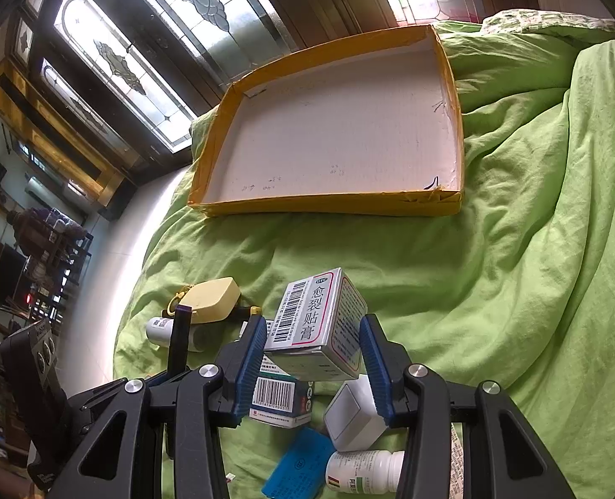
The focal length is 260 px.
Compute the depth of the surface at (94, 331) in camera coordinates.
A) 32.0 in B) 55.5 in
B
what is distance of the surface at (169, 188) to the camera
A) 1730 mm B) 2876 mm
A
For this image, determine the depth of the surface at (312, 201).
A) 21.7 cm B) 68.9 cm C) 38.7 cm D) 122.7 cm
A
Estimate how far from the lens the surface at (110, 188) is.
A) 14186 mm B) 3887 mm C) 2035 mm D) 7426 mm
C
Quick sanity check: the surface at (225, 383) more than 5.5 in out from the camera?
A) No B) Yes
A
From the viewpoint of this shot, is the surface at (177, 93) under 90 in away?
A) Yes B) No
A
